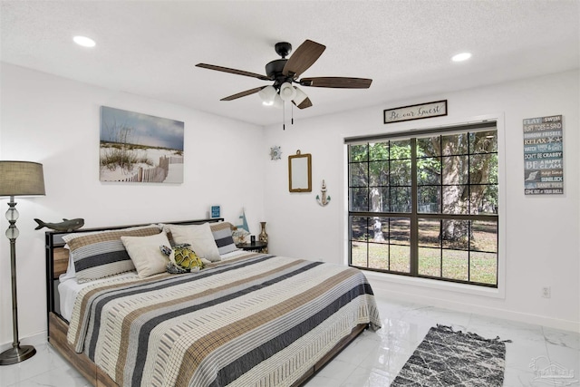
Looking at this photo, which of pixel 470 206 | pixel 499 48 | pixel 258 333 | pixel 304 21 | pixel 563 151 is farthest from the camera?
pixel 470 206

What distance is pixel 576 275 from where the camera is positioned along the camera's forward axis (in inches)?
116

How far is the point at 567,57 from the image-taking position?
266 cm

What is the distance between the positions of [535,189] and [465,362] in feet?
6.20

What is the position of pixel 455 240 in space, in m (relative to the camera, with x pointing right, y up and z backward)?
(2.02, -0.58, -3.75)

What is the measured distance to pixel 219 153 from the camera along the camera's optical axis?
179 inches

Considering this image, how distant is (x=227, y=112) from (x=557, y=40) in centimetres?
357

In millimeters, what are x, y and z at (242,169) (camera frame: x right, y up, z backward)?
(-758, 390, -4891)

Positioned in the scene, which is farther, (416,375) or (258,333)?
(416,375)

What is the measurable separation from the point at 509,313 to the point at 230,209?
3.68 m

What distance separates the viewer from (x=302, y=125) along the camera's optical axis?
4.75 m

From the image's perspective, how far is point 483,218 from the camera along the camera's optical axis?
356 centimetres

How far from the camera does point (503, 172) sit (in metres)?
3.27

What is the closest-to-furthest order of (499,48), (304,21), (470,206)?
(304,21), (499,48), (470,206)

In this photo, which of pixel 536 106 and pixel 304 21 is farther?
pixel 536 106

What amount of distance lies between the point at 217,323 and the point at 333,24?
2067mm

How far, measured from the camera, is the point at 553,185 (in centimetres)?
301

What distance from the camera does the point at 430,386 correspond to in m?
2.12

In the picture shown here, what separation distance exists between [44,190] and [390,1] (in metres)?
3.11

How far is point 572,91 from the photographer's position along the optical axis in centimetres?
295

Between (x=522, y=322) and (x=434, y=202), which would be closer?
(x=522, y=322)

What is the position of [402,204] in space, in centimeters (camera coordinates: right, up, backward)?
(150, -14, -408)

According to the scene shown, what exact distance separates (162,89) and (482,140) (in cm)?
372
